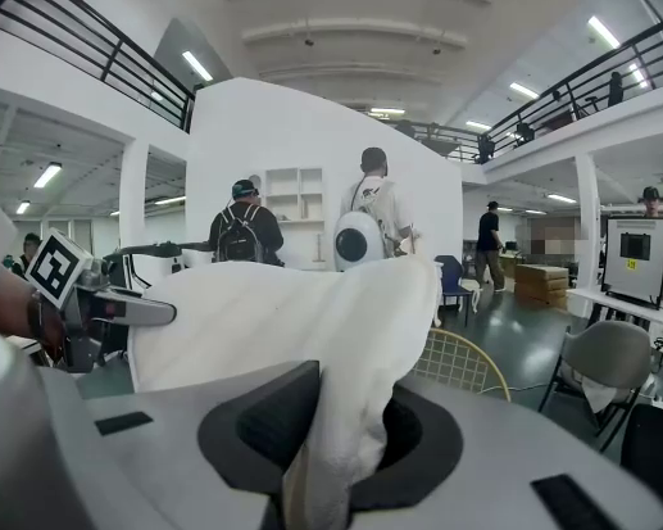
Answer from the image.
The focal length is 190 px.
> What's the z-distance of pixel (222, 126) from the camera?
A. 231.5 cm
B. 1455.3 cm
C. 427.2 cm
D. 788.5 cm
A
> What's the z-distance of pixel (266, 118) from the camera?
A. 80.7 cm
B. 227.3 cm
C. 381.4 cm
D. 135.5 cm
B
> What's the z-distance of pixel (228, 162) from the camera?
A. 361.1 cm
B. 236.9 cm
B
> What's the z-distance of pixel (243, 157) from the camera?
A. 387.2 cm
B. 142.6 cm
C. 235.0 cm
C
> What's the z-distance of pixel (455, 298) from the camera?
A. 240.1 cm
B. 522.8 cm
A
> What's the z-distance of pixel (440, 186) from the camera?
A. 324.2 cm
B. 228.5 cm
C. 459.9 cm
B
